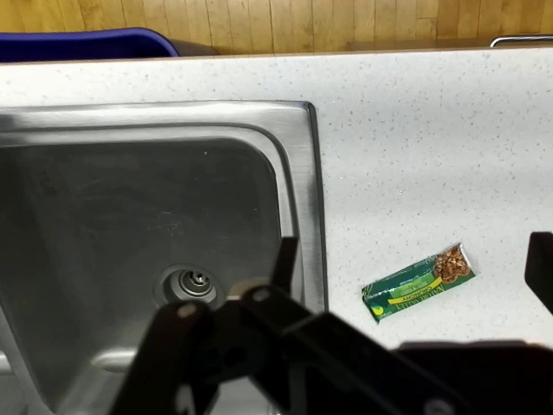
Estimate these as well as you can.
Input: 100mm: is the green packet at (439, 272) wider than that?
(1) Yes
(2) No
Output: (2) No
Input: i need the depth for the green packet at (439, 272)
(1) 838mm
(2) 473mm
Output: (2) 473mm
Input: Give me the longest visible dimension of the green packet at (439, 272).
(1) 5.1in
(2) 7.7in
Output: (1) 5.1in
